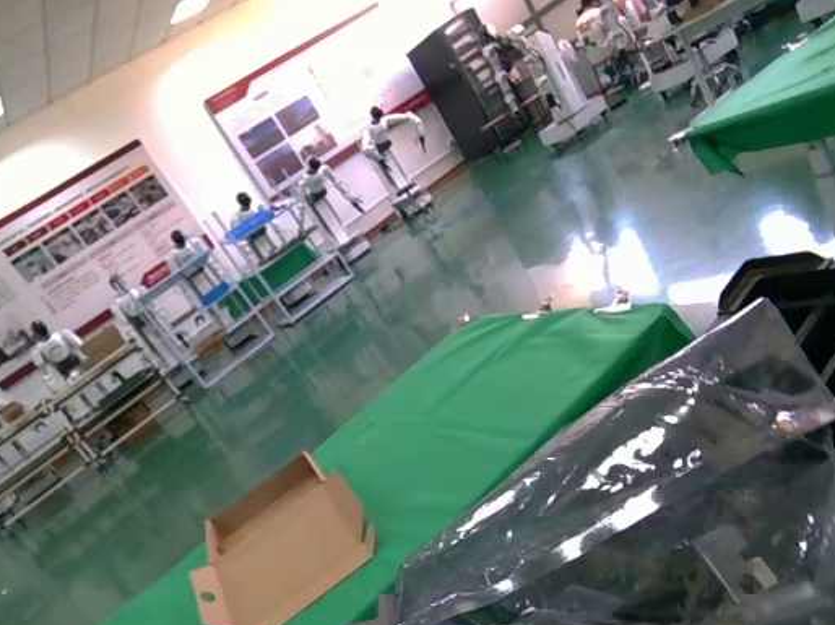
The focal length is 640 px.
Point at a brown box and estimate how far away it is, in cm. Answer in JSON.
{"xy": [298, 533], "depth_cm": 107.2}
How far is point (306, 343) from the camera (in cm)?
633.5
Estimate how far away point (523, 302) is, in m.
3.95
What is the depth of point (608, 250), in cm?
391.4
